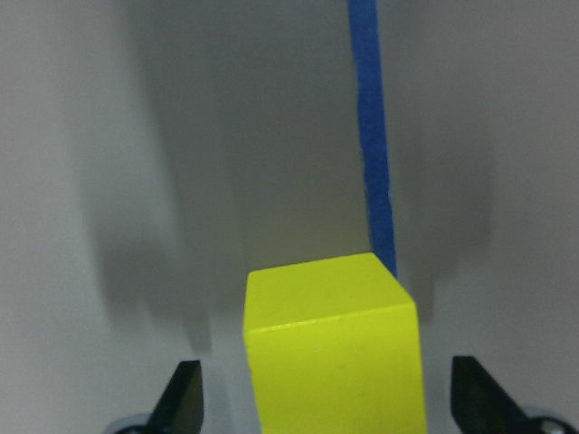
range to point (462, 38):
152 millimetres
range to point (83, 273):
161 millimetres
range to point (524, 87):
157 millimetres
